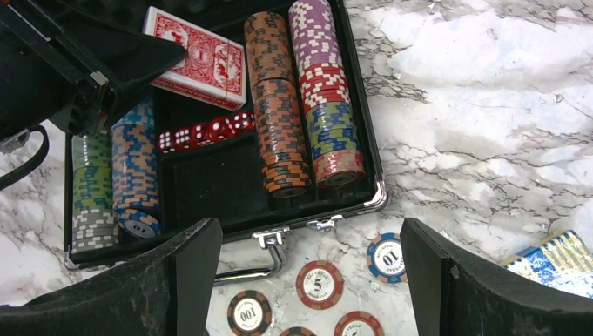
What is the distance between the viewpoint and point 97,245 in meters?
0.338

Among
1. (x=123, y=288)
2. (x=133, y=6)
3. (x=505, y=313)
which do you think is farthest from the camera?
(x=133, y=6)

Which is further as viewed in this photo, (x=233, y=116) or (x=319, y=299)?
(x=233, y=116)

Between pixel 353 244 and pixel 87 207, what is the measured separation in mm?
237

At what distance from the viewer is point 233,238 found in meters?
0.318

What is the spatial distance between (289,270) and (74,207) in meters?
0.203

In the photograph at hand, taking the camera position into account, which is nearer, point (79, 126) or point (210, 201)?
point (79, 126)

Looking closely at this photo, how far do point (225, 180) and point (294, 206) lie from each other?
87mm

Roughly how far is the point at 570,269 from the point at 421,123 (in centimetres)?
15.5

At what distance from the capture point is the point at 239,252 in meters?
0.340

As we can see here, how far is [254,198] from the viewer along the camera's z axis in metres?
0.340

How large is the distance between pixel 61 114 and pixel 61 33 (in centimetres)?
5.6

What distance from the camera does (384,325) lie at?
28.8cm

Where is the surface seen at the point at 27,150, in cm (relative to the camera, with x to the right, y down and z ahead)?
(-30.7, -2.0, 45.3)

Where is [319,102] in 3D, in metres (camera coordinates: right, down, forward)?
(0.019, -0.052, 0.302)

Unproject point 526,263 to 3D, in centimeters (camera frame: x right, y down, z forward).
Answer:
(16.1, 6.7, 24.9)

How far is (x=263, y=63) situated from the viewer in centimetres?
32.8

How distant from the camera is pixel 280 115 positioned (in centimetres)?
31.2

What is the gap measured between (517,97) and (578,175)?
0.077 meters

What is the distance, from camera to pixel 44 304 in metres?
0.073

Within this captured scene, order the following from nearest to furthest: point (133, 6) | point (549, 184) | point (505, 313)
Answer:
point (505, 313) → point (549, 184) → point (133, 6)

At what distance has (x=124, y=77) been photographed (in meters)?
0.278

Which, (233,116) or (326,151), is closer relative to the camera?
(326,151)
